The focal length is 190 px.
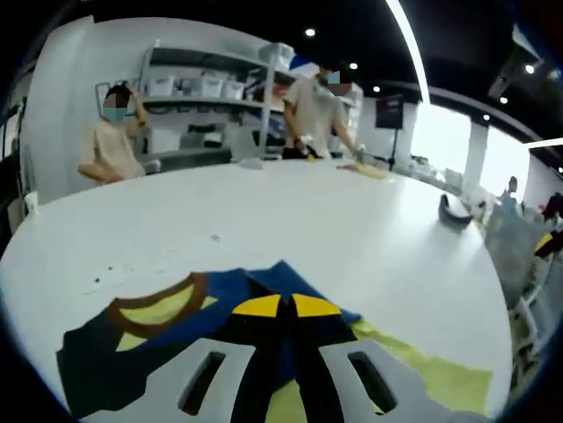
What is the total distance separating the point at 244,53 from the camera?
2.152 meters

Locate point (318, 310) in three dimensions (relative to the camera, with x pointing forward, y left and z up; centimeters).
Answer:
(9.6, -2.1, -5.6)

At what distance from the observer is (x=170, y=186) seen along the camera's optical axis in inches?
22.43

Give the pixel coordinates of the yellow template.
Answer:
(444, 381)

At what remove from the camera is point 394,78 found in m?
3.312

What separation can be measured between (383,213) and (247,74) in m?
2.852

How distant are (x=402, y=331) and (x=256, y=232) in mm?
310

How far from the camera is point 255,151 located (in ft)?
7.006

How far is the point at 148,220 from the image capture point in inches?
13.94

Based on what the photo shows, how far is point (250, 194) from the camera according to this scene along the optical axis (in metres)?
0.565

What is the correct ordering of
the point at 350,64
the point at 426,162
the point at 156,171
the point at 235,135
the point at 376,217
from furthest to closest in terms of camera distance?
the point at 350,64, the point at 426,162, the point at 235,135, the point at 156,171, the point at 376,217

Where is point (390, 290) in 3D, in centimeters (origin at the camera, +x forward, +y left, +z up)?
(24.6, -17.1, -12.5)

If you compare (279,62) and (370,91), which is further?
(370,91)

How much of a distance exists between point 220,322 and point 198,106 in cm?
259.9

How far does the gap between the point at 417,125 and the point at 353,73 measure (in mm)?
2187

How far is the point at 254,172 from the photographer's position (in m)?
0.827

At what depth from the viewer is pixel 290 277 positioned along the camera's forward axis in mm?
254

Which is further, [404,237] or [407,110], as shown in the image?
[407,110]

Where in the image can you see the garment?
(165, 331)
